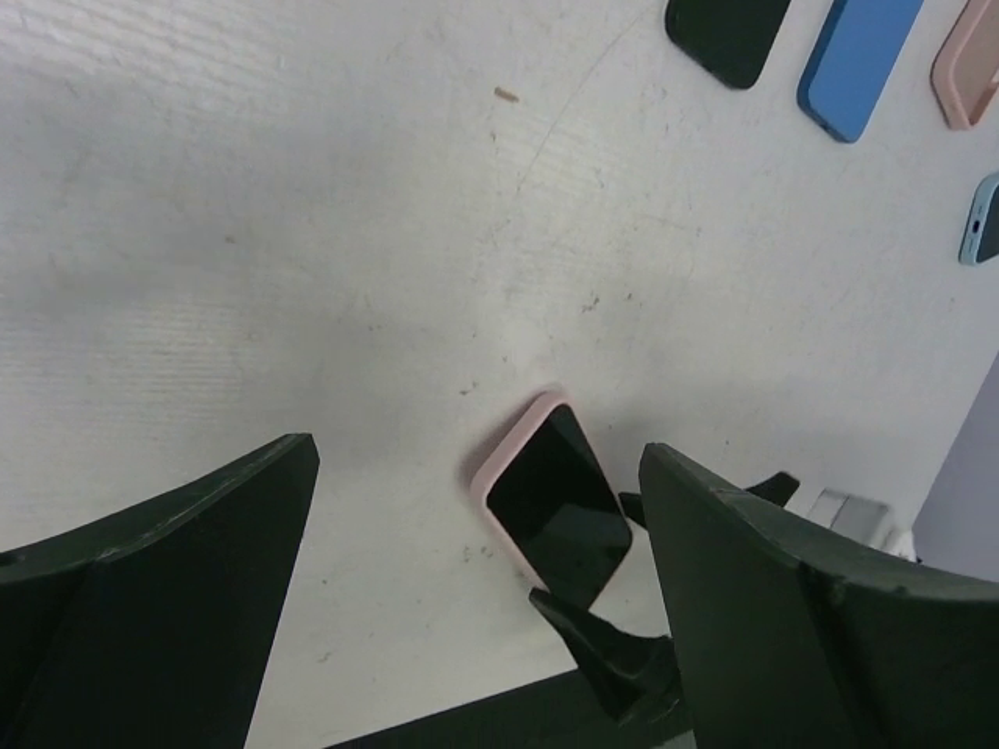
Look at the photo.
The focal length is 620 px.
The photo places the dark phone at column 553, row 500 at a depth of 13.4 inches.
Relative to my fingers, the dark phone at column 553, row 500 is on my right.
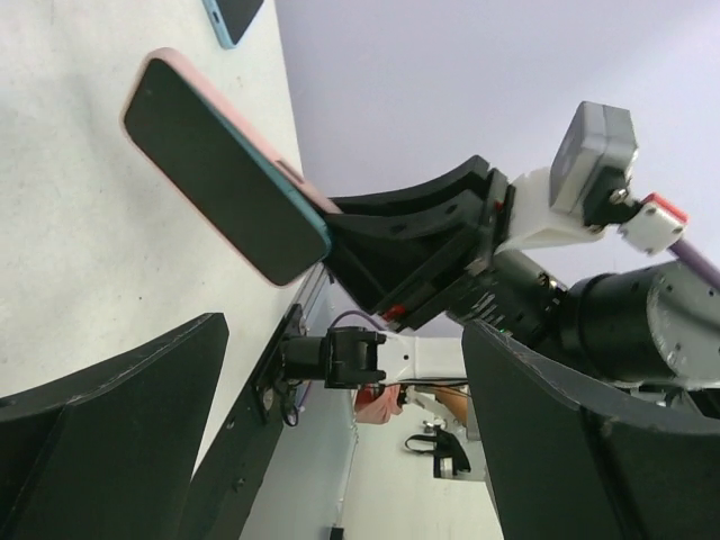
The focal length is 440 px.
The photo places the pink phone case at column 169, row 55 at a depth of 9.2 inches.
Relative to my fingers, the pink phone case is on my left.
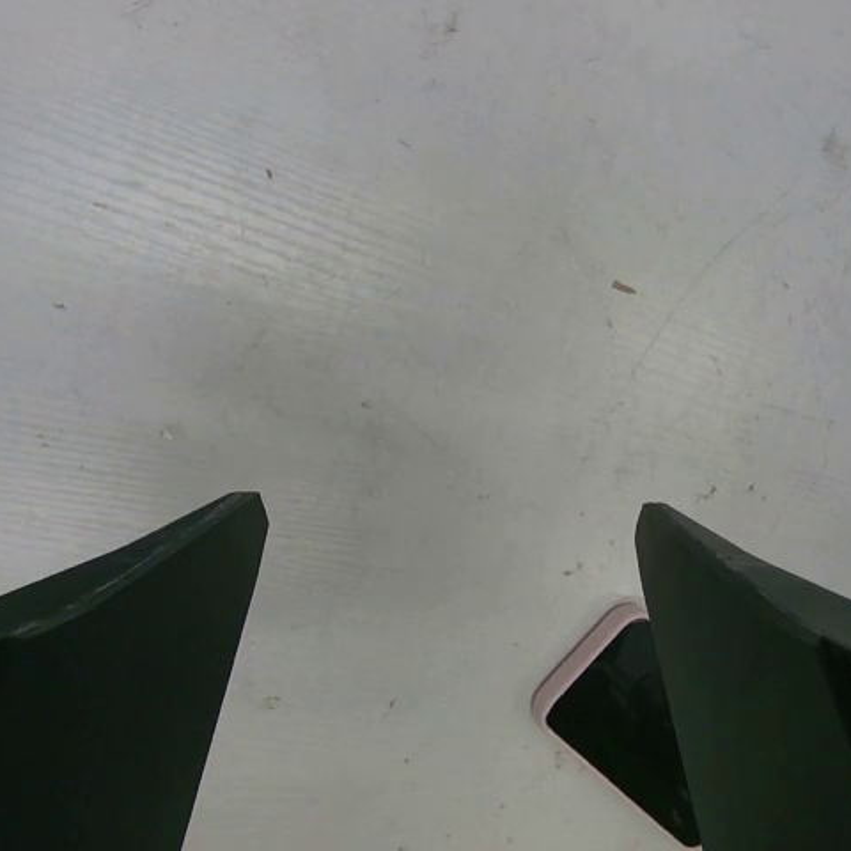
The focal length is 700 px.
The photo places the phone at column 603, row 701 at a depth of 13.1 inches.
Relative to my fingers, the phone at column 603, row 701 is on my right.
